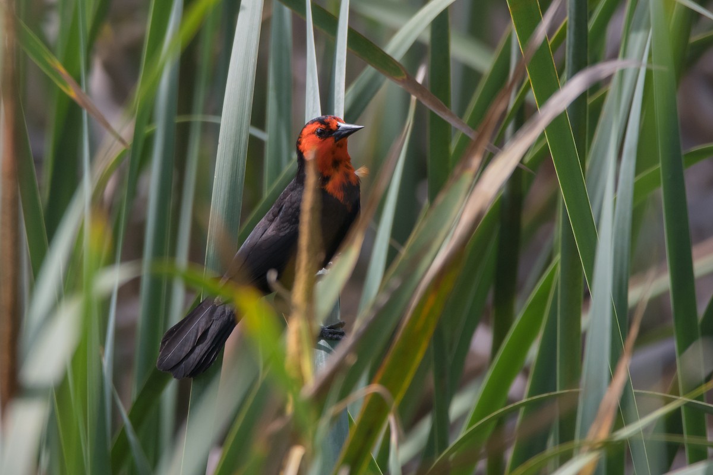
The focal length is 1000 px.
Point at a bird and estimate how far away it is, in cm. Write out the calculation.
Location: (274, 247)
Opposite edges: (175, 376), (361, 126)
Size in the image = sqrt((361 - 175)^2 + (376 - 126)^2) = 312 px
Physical size ≈ 19.5 cm
Distance from the camera = focal length * physical size / size in the image = 1000 * 19.5 / 312 = 62.5 cm
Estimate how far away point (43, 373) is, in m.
0.348
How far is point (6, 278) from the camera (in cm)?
36.0
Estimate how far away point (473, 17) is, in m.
0.687
